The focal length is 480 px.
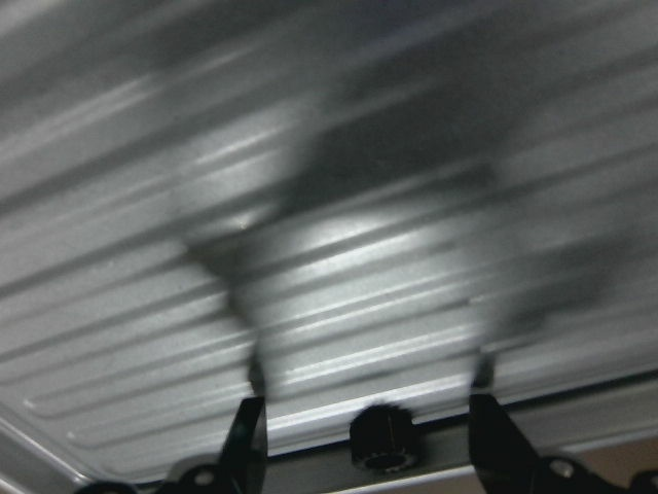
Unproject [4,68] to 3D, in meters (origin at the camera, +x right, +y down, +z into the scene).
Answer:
(-0.062, -0.034, 0.090)

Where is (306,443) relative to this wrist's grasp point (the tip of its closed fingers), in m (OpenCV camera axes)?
(-0.020, 0.012, 0.009)

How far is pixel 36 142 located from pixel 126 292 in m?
0.04

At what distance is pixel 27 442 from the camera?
6.60 inches

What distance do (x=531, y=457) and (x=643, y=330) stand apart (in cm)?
5.2

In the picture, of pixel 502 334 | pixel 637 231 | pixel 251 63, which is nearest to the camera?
pixel 251 63

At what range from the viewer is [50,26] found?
0.282 feet

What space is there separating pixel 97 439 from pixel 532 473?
142 millimetres

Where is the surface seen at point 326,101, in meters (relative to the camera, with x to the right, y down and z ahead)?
(-0.001, -0.029, 0.094)

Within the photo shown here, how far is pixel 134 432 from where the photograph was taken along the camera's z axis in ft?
0.54

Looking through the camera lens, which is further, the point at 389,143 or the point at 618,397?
the point at 618,397

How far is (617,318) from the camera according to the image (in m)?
0.13

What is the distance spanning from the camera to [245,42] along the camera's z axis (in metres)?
0.09

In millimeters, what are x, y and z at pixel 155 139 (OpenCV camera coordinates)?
(-36, -22, 99)

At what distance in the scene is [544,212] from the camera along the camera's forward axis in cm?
11.0

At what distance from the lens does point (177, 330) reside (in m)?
0.13

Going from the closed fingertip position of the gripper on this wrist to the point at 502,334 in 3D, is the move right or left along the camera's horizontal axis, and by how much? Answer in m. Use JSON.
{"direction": "right", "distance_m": 0.036}

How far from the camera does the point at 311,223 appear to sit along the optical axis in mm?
112

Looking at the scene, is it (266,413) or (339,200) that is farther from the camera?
(266,413)

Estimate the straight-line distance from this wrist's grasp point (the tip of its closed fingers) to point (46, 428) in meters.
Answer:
0.11

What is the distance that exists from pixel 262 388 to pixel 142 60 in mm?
100

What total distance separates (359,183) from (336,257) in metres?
0.02

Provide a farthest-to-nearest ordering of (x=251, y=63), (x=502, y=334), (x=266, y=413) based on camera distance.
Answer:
(x=266, y=413) → (x=502, y=334) → (x=251, y=63)

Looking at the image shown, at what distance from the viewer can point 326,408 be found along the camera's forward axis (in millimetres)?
156

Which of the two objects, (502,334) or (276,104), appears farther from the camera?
(502,334)

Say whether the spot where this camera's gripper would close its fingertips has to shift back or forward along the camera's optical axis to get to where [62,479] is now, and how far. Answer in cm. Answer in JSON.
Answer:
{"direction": "forward", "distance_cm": 2.0}

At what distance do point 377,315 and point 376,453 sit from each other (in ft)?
0.16
